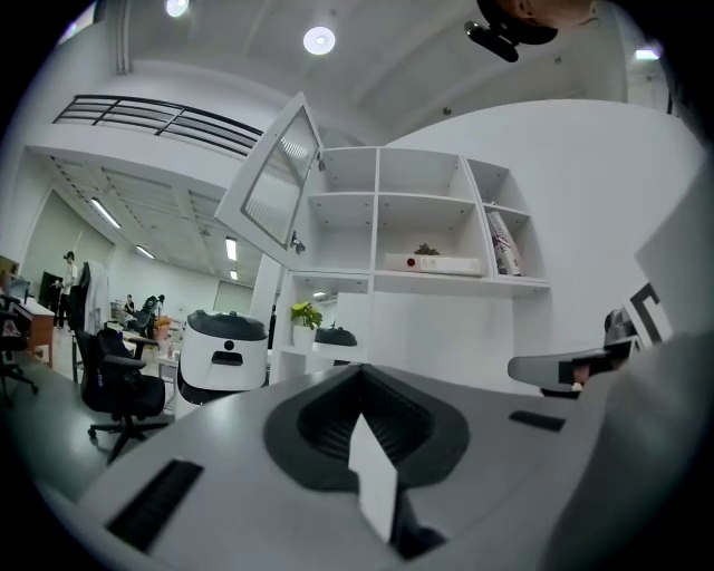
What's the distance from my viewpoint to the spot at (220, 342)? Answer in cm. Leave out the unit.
72.2

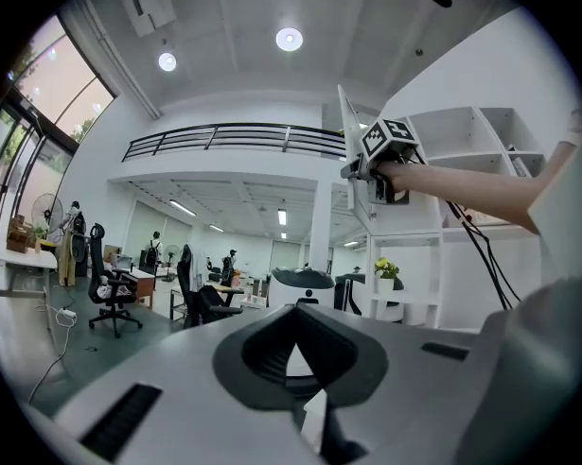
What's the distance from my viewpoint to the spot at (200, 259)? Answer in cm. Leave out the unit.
113.8

